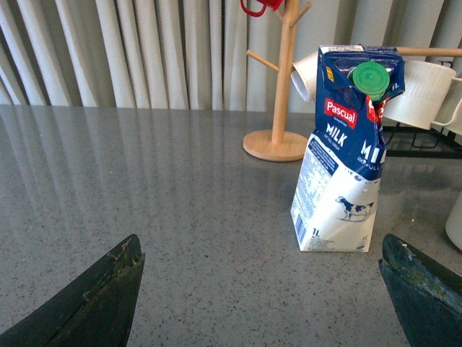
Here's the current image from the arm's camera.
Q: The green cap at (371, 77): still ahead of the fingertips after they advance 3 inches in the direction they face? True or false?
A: True.
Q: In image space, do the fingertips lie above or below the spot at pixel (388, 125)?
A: In the photo, the fingertips are below the spot at pixel (388, 125).
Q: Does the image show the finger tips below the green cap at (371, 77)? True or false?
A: True.
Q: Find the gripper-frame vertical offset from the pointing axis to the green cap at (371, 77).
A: It's 2.4 centimetres up in the gripper's frame.
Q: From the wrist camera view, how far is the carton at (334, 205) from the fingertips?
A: I'd put it at 18.3 centimetres.
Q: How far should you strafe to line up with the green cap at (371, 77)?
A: Looks like 10.4 centimetres right.
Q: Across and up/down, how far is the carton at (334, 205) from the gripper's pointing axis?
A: Shift 8.6 centimetres right and 8.4 centimetres down.
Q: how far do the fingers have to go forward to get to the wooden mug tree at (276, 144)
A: Around 40.7 centimetres forward.
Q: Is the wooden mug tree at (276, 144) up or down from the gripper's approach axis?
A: Move the gripper down.
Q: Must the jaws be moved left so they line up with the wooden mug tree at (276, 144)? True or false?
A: False.
